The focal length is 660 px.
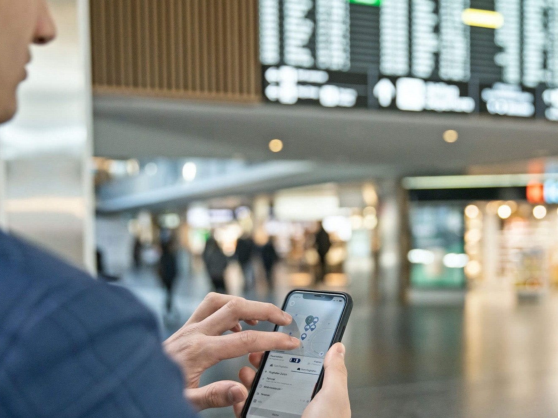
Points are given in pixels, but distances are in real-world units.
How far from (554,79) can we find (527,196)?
10.8 meters

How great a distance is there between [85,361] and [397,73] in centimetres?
511

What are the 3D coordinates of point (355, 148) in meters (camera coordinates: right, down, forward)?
(1.02, -0.80, 8.76)

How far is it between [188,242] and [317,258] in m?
19.5

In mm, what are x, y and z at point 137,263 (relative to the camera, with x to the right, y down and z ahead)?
(-4543, 1748, 21459)

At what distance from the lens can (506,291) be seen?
16645 millimetres

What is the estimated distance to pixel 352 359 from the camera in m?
7.25

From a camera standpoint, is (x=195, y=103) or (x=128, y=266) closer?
(x=195, y=103)

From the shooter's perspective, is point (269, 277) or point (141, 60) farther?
point (269, 277)

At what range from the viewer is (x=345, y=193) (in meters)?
14.8

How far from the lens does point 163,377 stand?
44cm

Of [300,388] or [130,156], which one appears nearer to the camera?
[300,388]

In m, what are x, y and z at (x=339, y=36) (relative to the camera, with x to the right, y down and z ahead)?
(0.47, -1.33, 5.07)

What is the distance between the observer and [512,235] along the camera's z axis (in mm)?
16562

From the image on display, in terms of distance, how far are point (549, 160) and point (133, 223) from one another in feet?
122

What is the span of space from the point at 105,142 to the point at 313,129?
2.48m

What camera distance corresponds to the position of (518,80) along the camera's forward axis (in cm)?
558

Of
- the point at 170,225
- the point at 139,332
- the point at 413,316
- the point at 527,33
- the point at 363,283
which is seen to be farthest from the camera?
the point at 170,225

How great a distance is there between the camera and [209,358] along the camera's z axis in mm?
1151

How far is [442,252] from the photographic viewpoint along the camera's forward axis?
45.6 feet

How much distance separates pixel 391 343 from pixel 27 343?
8298mm

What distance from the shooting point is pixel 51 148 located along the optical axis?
14.7ft

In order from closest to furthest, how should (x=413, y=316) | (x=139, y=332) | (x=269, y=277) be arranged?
(x=139, y=332) < (x=413, y=316) < (x=269, y=277)
